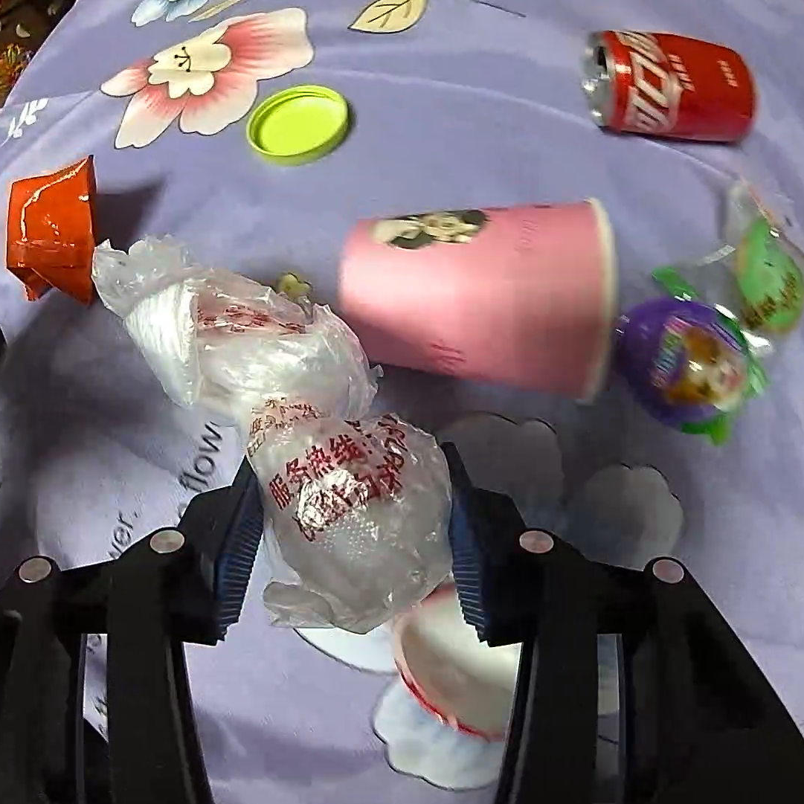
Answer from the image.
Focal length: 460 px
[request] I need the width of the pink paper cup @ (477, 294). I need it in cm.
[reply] 6
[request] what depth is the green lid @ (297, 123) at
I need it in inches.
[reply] 9
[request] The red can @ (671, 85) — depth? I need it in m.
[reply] 0.15
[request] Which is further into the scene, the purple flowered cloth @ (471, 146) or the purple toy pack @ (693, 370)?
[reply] purple flowered cloth
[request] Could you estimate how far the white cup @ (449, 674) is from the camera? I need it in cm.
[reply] 13
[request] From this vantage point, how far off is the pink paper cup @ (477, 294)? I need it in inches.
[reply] 5
